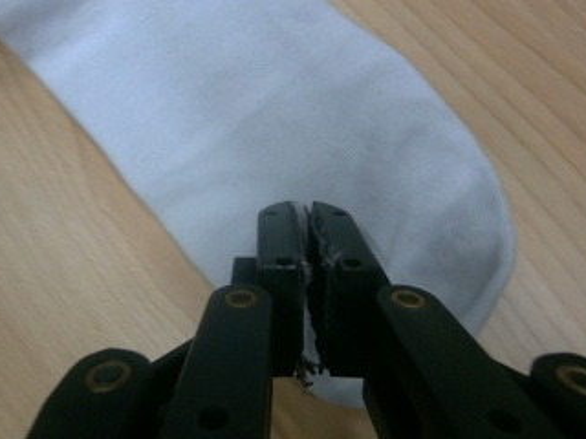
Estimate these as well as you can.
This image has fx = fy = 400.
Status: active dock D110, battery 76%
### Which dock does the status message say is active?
The active dock is D110.

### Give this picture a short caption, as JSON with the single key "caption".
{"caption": "Black gripper over a pale, sock-like cloth"}

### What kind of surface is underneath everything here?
A light wood-grain surface

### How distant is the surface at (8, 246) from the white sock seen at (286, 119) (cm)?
Straight line: 8.9 centimetres.

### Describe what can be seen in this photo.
A black two-fingered gripper reaches in from the bottom of the view, with its fingers close together. Beneath it, a pale piece of fabric with a rounded end, resembling a sock, lies on a light wood-grain surface.

